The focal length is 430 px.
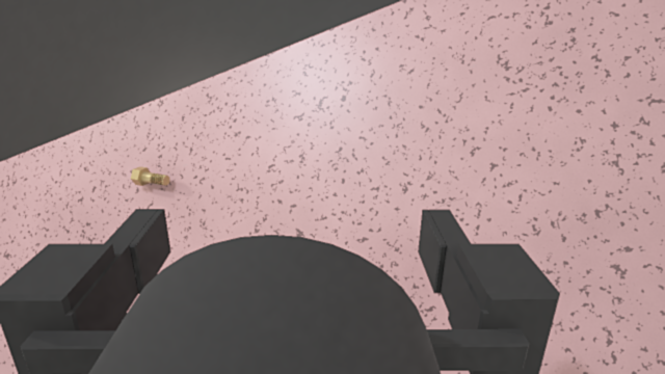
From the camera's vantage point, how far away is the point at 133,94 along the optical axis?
1168 mm

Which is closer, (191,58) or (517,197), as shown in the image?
(517,197)

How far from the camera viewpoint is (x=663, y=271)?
0.702ft

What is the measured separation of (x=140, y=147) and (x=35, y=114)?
3.960ft

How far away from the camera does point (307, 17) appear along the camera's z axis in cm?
102.9

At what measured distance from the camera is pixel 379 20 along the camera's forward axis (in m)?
0.291

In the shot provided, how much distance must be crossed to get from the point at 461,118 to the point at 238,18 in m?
0.975

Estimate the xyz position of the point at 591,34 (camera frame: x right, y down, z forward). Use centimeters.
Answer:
(14.7, -8.6, 24.5)

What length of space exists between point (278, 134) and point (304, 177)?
38 mm

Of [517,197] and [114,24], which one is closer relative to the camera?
[517,197]

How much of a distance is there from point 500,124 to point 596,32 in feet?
0.238

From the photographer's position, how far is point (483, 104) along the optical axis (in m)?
0.258

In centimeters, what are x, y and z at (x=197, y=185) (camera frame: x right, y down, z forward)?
(-9.8, -0.1, 31.5)

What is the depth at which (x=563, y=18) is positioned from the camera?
0.252 metres

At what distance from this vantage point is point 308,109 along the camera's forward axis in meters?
0.296

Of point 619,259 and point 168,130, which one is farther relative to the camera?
point 168,130

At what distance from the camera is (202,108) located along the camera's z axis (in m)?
0.326
